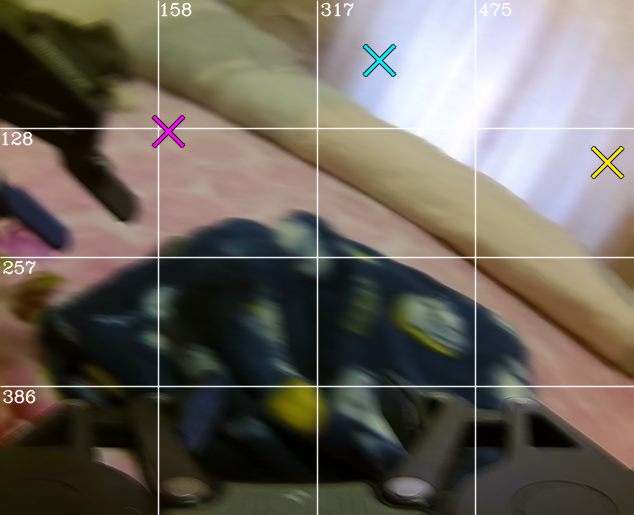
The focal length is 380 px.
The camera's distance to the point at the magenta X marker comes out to 2 ft.
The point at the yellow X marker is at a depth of 5 ft.
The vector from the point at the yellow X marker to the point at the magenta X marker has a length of 6 ft.
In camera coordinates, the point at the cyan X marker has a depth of 6 ft.
